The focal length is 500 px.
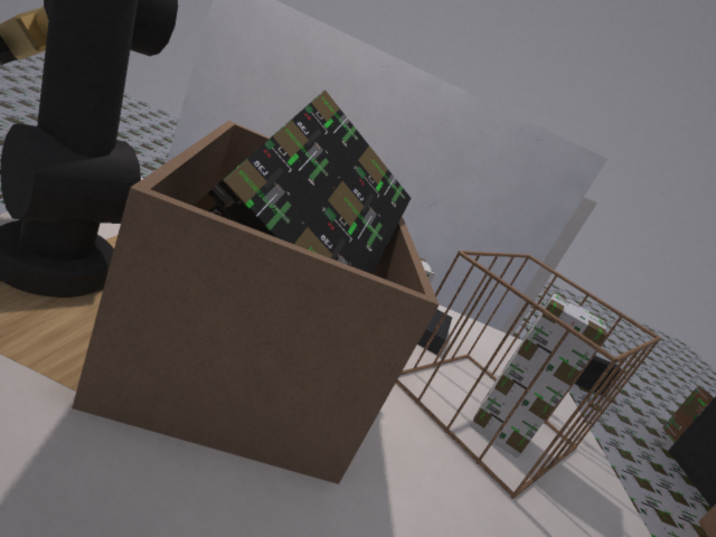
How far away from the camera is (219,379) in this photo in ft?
1.444

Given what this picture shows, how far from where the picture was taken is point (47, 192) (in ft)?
1.666

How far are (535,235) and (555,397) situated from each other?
0.695m

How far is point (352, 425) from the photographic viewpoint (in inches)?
18.43

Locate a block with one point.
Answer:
(440, 335)

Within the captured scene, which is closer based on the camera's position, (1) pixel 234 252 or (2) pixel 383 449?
(1) pixel 234 252

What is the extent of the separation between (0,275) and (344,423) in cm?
41.3

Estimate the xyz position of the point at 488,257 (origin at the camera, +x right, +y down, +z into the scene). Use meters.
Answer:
(0.337, -0.027, 1.281)

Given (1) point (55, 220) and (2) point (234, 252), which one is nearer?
(2) point (234, 252)

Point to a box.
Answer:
[316,189]

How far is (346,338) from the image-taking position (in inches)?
16.88

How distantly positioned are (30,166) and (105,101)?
10.1cm

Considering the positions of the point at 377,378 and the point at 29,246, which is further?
the point at 29,246

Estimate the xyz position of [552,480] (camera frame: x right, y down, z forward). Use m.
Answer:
(0.258, 0.282, 0.659)

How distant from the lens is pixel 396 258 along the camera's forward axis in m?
0.555

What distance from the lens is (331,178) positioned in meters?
0.522

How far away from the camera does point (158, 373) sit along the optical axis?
43.4 centimetres

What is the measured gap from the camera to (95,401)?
0.443 metres

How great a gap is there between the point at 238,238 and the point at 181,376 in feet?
0.467
